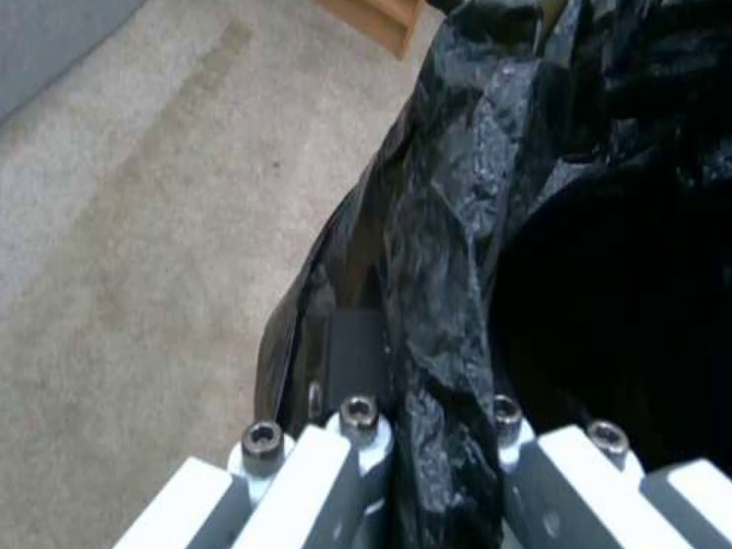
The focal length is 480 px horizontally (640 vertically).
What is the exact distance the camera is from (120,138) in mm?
609

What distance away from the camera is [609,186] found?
193 millimetres

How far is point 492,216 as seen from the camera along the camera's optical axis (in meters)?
0.10

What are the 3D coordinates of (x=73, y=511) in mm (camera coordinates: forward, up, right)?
(383, -146, -241)

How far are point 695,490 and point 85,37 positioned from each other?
0.75 metres

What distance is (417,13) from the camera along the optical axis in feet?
3.33

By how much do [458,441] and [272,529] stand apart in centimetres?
3.6

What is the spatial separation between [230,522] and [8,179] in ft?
1.89

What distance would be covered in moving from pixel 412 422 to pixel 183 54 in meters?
0.77

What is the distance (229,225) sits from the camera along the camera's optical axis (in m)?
0.61

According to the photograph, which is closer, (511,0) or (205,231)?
(511,0)

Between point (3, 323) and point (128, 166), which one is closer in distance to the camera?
point (3, 323)

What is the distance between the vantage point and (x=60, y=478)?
0.39m

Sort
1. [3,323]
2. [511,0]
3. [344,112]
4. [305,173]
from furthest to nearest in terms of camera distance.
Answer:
[344,112]
[305,173]
[3,323]
[511,0]

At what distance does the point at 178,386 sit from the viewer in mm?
475

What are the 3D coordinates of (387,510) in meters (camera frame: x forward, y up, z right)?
(0.094, -0.035, 0.004)

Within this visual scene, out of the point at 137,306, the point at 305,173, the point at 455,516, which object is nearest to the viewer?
the point at 455,516

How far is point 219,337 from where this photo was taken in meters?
0.52

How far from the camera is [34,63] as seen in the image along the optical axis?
1.825 feet

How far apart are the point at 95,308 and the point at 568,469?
50.7cm

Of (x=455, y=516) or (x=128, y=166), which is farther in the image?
(x=128, y=166)

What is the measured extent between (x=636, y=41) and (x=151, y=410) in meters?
0.44

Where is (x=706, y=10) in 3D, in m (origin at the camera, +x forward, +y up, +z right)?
(0.161, 0.065, 0.111)
